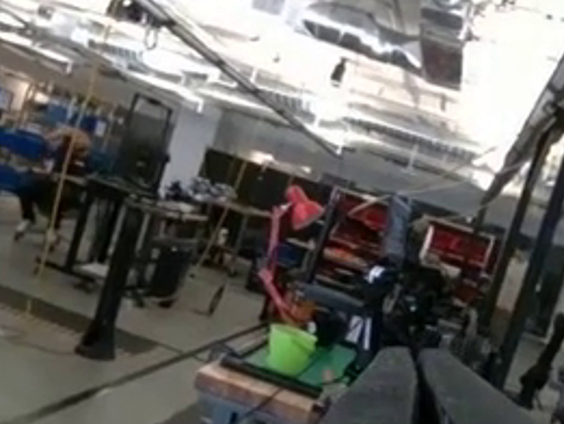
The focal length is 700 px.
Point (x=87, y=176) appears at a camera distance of 5.4 m.
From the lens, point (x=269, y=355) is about 2.2 m away.
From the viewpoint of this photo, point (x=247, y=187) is 5.9 m away.
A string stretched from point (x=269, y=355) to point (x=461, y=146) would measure 3.8 m.
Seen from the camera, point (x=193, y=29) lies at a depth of 5.9 m.
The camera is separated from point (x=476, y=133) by 5.5 m.
